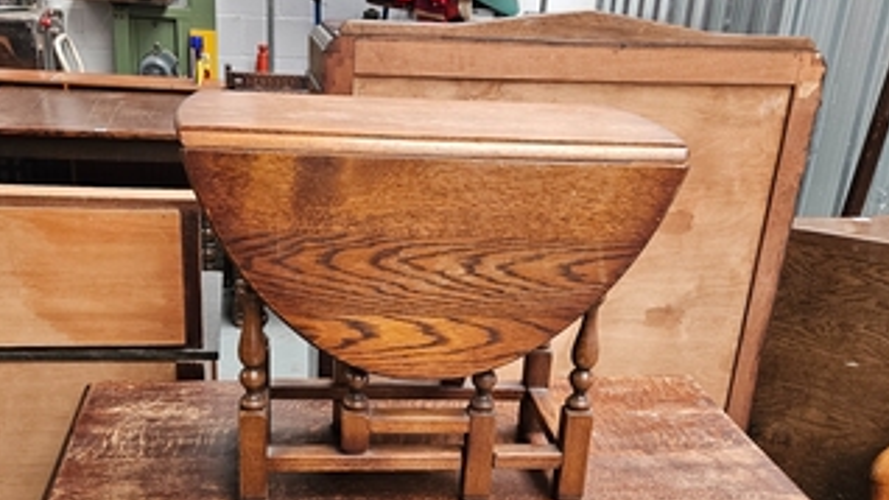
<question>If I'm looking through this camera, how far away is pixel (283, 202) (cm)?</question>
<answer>120.3 cm</answer>
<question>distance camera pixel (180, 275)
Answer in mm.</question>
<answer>1754 mm</answer>
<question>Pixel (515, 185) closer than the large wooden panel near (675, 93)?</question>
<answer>yes</answer>
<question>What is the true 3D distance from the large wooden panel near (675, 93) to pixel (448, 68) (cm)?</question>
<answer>39.6 cm</answer>
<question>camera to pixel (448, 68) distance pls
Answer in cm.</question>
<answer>178.6 cm</answer>
